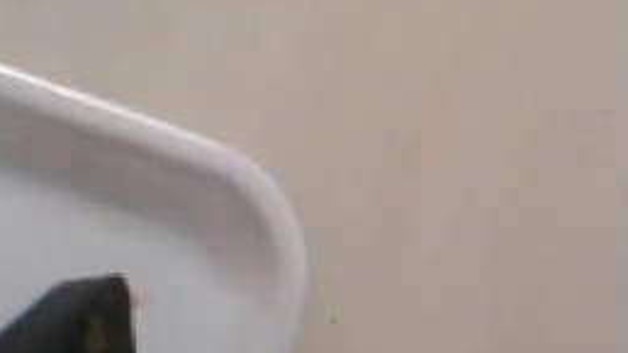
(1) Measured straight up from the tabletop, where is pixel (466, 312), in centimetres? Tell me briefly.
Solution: Pixel (466, 312) is 0.0 centimeters above the tabletop.
